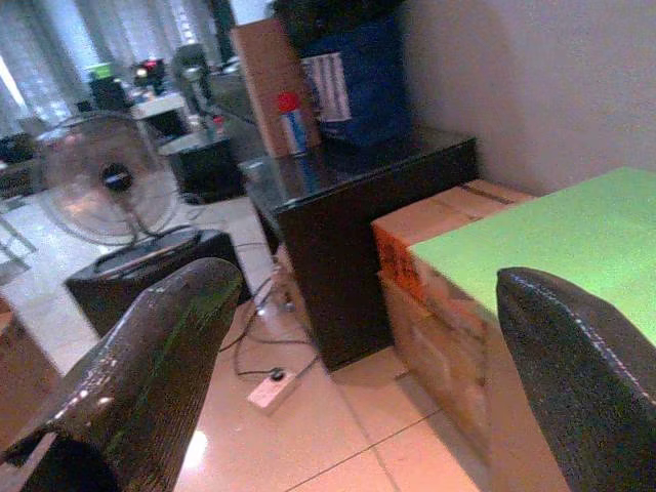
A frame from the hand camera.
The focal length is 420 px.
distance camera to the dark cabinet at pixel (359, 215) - 96.8 centimetres
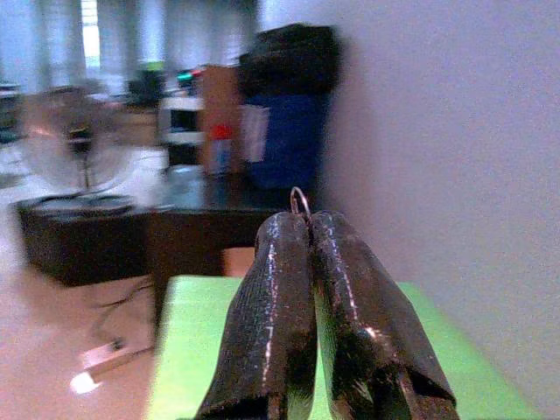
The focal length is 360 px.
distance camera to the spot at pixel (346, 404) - 6.4 centimetres
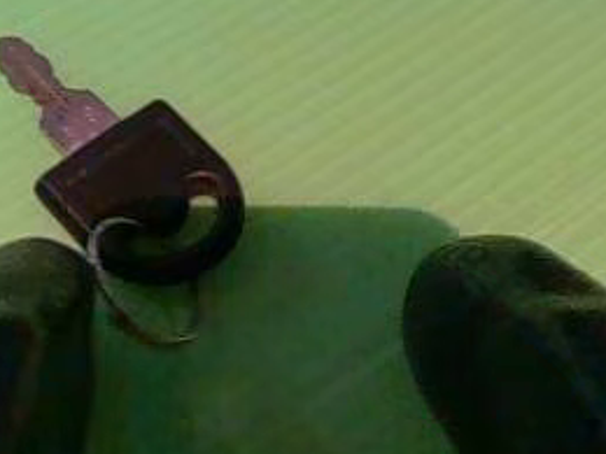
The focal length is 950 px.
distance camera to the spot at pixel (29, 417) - 7.0 centimetres
